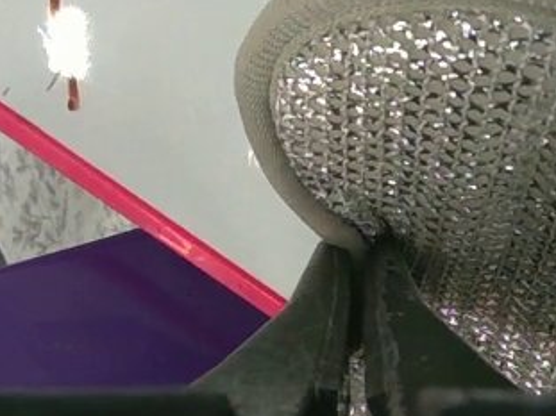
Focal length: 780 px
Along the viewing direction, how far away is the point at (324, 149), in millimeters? I'd estimate 139 mm.
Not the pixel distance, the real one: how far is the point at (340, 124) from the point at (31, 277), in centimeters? That's roughly 7.6 cm.
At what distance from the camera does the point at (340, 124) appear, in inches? Its depth is about 5.3 in.
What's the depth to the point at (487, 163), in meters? The depth is 0.127 m.
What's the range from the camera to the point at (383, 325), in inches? Maybe 3.9 in.
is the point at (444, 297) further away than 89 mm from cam Yes.
